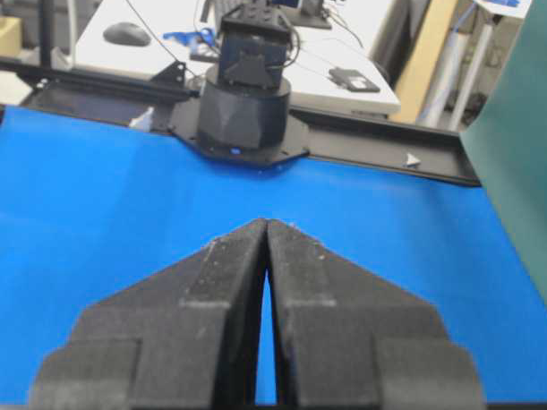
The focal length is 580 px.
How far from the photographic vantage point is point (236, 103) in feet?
2.48

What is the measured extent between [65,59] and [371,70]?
706 millimetres

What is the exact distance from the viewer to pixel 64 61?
3.039 ft

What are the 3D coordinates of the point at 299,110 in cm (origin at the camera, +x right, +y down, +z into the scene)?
(4.2, -15.3, 94.7)

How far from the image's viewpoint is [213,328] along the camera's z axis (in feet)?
0.27

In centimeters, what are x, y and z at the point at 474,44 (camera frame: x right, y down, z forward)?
(97.0, -77.8, 283.0)

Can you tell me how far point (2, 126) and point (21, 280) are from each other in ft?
0.96

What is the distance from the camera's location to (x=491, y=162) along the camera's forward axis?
2.824 ft

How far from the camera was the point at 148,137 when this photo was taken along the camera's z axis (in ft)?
2.57

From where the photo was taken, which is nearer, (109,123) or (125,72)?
(109,123)

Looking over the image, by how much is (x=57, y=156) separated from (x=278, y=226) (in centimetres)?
61.9

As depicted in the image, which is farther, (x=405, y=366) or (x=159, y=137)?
(x=159, y=137)

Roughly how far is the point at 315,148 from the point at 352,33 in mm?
823

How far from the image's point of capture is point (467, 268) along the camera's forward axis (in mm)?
679

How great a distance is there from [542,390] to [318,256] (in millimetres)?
511

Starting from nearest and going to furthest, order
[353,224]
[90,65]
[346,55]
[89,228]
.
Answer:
[89,228]
[353,224]
[90,65]
[346,55]

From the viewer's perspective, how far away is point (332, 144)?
88.2cm

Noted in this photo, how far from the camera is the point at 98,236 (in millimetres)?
595

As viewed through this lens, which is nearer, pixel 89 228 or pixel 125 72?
pixel 89 228

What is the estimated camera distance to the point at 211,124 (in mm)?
784

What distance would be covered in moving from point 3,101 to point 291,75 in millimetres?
581

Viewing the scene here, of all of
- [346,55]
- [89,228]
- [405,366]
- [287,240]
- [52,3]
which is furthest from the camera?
[346,55]

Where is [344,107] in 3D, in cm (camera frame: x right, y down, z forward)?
(14.4, -19.8, 119.3)
